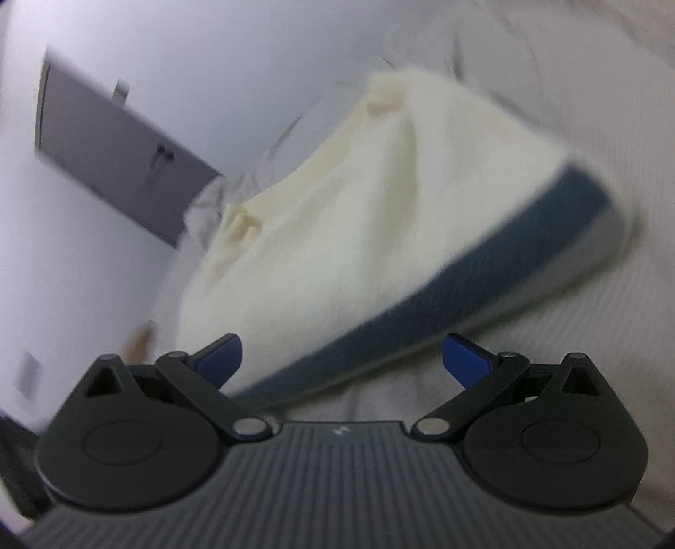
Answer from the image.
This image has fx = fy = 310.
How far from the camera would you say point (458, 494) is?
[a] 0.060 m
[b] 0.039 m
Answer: b
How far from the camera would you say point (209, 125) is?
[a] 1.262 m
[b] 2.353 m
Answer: a
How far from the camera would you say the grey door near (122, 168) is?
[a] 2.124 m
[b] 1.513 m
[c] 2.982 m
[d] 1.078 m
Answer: b
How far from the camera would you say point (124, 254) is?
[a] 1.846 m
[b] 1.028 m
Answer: a
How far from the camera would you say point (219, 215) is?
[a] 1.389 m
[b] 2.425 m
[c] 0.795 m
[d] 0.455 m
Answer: c
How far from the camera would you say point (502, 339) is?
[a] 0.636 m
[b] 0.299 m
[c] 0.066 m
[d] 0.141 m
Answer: d
